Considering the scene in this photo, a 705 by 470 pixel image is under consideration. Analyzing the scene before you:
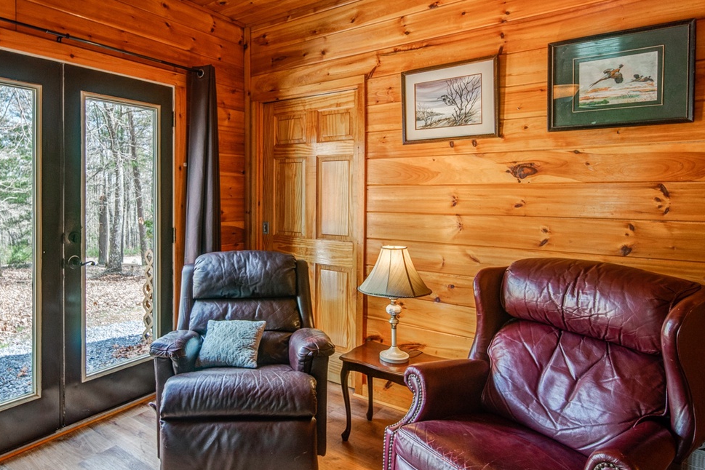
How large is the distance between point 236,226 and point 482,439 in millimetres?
2429

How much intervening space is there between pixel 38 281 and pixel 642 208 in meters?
3.12

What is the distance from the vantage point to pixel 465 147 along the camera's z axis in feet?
9.70

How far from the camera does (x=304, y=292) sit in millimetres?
2828

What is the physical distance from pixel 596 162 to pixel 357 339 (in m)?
1.79

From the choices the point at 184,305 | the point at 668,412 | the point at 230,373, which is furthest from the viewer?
the point at 184,305

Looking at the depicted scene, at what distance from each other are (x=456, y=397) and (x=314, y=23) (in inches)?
105

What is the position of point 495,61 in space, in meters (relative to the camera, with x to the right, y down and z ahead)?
(0.77, -0.99, 2.82)

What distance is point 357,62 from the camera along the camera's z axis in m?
3.28

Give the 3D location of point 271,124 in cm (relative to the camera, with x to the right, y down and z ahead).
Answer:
(-69, -90, 374)

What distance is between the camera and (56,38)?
2371mm

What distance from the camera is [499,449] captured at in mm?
1856

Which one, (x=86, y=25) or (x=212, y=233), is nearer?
(x=86, y=25)

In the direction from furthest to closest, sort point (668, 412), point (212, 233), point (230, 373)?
point (212, 233)
point (230, 373)
point (668, 412)

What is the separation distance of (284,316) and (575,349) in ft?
4.68

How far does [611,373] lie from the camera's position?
205 cm

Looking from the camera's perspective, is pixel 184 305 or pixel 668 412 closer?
pixel 668 412

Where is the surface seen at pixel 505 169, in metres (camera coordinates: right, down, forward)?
(0.82, -0.38, 2.86)

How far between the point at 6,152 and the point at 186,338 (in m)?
1.38

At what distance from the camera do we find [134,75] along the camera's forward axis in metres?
2.82

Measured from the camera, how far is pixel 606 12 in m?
2.57

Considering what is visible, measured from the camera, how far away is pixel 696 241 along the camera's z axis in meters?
2.46

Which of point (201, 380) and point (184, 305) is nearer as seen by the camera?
point (201, 380)
